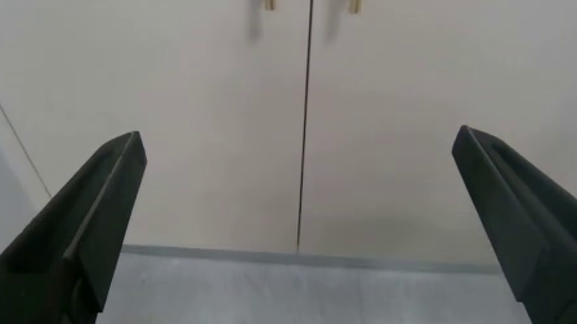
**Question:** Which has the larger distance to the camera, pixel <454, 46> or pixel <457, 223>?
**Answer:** pixel <457, 223>

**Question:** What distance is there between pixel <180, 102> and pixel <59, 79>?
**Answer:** roughly 0.140 m

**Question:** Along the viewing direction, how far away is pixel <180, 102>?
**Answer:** roughly 0.489 m

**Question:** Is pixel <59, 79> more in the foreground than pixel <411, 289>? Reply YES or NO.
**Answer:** YES

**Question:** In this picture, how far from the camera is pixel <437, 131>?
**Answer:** roughly 0.516 m

